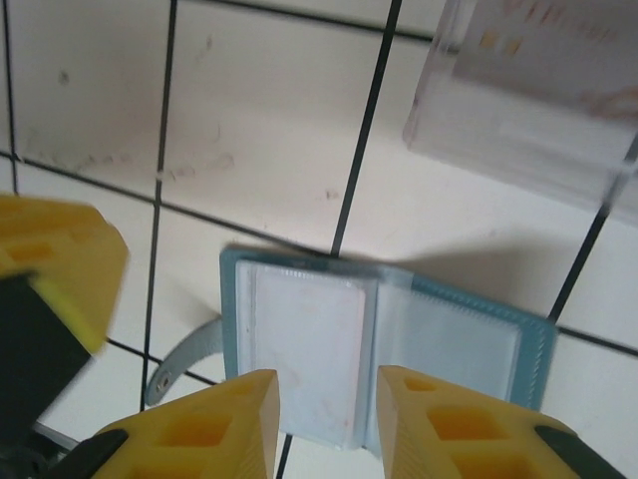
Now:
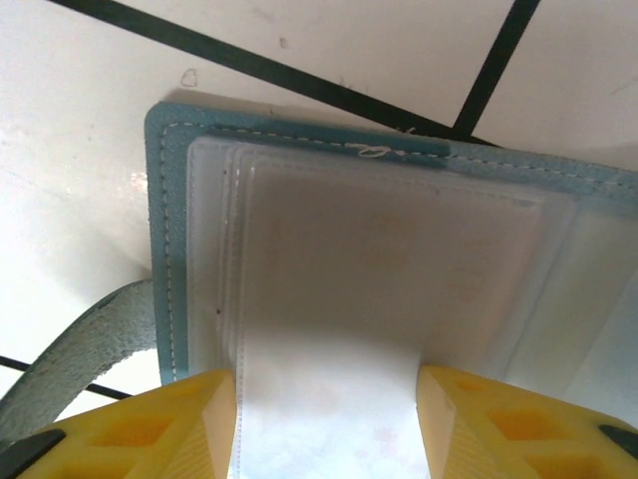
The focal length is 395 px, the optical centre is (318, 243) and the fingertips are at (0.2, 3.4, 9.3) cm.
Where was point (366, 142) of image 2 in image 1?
[297, 260]
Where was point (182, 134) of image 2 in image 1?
[232, 259]
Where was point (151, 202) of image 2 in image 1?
[220, 286]
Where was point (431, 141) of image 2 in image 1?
[320, 260]
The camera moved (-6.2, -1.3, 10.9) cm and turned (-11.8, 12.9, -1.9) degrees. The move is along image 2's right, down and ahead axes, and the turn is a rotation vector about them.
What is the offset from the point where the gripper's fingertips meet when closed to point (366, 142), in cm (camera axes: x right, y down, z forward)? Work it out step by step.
Match in image 1: (297, 260)
Lens distortion: small
Corrected for the turn = (297, 260) rotated by (11.8, -12.9, 1.9) degrees = (205, 174)
Shift in x = 205 - 366 = -161 px
Pixels from centre = 205 - 318 = -113 px
Depth = (focal length × move right - pixels from centre × move ahead) / shift = (395 × (-6.2) - (-113) × 10.9) / (-161) = (-2449 - (-1231.7)) / (-161) = -1217.3 / (-161) = 7.6 cm
Right of the camera = (x - centre x) × depth / focal length = (366 - 318) × 7.6 / 395 = 0.9 cm
Down from the camera = (y - centre y) × depth / focal length = (142 - 243) × 7.6 / 395 = -1.9 cm
Offset = (right, down, depth) - fingertips = (0.9, -1.9, 7.6) - (0.2, 3.4, 9.3) = (0.7, -5.3, -1.7) cm
Between the fingers? no
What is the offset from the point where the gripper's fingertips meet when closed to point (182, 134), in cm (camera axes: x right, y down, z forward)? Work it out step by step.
Match in image 1: (232, 259)
Lens distortion: too large to triangulate
Depth by eye ≈ 7.4 cm
Right of the camera = (x - centre x) × depth / focal length = (182 - 318) × 7.4 / 395 = -2.5 cm
Down from the camera = (y - centre y) × depth / focal length = (134 - 243) × 7.4 / 395 = -2.0 cm
Offset = (right, down, depth) - fingertips = (-2.5, -2.0, 7.4) - (0.2, 3.4, 9.3) = (-2.7, -5.4, -1.9) cm
Between the fingers? no
